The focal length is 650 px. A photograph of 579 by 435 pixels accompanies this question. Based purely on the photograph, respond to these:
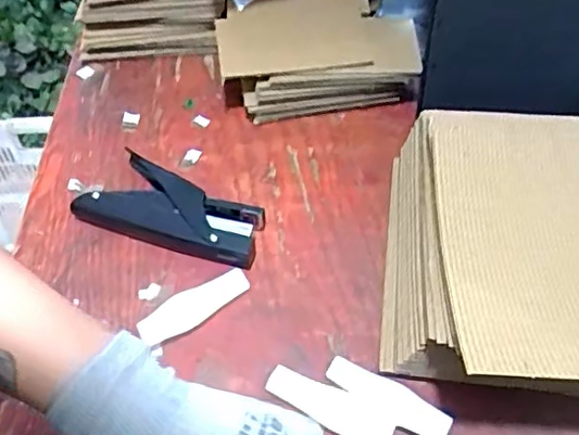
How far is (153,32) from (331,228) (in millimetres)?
291

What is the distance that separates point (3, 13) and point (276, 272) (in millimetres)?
1699

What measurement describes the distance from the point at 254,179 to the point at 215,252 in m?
0.091

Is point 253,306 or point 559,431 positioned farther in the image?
point 253,306

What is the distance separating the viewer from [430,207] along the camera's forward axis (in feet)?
1.569

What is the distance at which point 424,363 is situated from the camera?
440 millimetres

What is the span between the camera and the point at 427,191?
0.490m

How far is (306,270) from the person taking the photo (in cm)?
52.0

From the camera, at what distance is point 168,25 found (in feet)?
2.192

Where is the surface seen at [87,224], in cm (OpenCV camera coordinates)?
(-16.9, 0.5, 54.6)

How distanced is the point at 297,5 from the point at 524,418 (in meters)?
0.431

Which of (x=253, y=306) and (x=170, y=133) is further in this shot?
(x=170, y=133)

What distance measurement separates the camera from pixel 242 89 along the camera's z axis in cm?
61.8

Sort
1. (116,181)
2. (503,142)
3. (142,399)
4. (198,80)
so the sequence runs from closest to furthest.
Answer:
(142,399), (503,142), (116,181), (198,80)

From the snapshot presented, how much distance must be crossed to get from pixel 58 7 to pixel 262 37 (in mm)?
1501

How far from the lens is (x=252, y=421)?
31.1 centimetres

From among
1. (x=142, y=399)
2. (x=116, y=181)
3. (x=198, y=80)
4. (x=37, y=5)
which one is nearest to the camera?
(x=142, y=399)

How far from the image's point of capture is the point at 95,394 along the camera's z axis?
28.9 cm

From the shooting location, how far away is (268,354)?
0.474 m

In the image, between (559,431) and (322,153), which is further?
(322,153)

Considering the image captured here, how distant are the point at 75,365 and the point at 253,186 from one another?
11.89 inches

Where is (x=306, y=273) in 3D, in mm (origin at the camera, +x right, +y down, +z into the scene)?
(14, 45, 518)

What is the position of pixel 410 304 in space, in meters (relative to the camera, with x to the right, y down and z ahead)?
(0.086, 0.062, 0.462)
